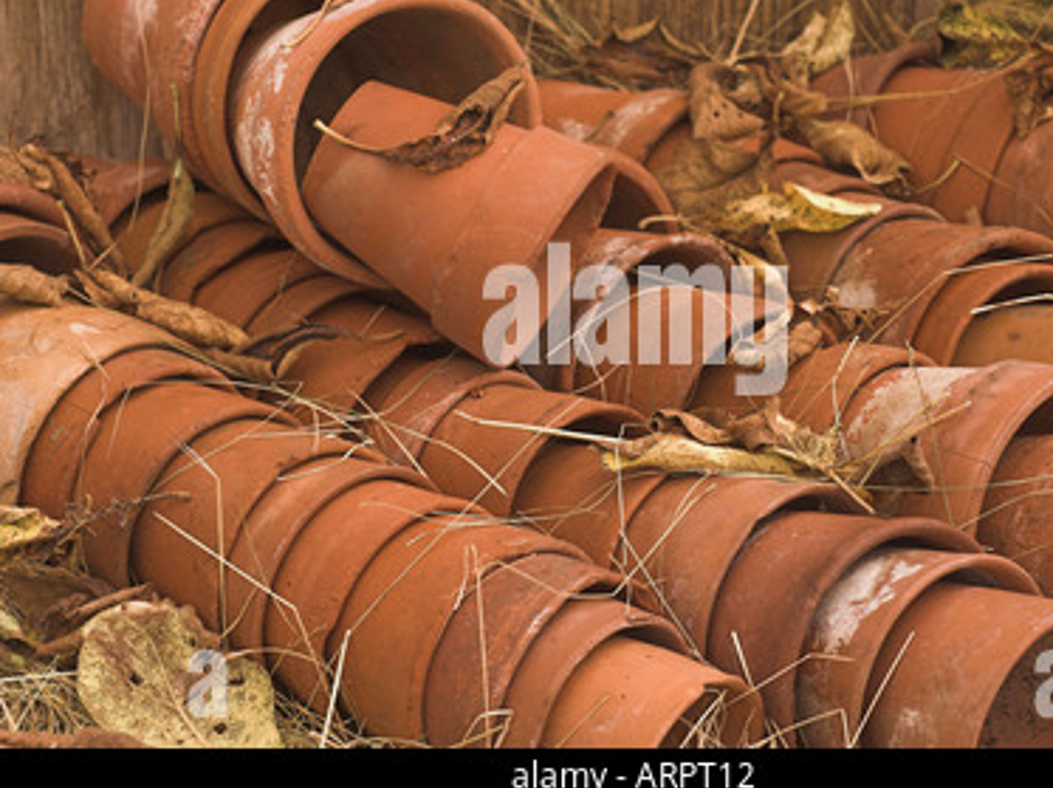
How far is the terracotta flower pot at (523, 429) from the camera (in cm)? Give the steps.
Opposite edges: (419, 463), (634, 415)
Physical size ≈ 32.8 cm
Size in pixels = sqrt((634 - 419)^2 + (463 - 415)^2) = 220 px
Focal length ≈ 1650 px
Distance = focal length * physical size / size in pixels = 1650 * 32.8 / 220 = 246.0 cm
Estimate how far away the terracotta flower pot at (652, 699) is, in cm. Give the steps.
Opposite edges: (547, 721), (763, 719)
Physical size ≈ 25.0 cm
Size in pixels = sqrt((763 - 547)^2 + (721 - 719)^2) = 216 px
Distance = focal length * physical size / size in pixels = 1650 * 25.0 / 216 = 191.0 cm
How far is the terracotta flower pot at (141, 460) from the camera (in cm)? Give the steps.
Opposite edges: (240, 395), (91, 567)
Physical size ≈ 32.7 cm
Size in pixels = sqrt((240 - 91)^2 + (567 - 395)^2) = 228 px
Distance = focal length * physical size / size in pixels = 1650 * 32.7 / 228 = 236.6 cm
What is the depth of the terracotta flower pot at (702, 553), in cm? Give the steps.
Opposite edges: (625, 486), (833, 488)
Physical size ≈ 28.2 cm
Size in pixels = sqrt((833 - 625)^2 + (488 - 486)^2) = 208 px
Distance = focal length * physical size / size in pixels = 1650 * 28.2 / 208 = 223.7 cm
